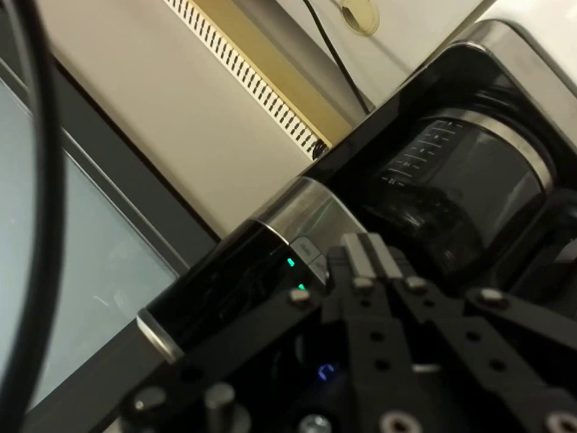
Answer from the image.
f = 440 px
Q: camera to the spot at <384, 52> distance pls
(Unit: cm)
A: About 68.0 cm.
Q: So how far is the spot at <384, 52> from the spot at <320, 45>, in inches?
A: About 5.2 in.
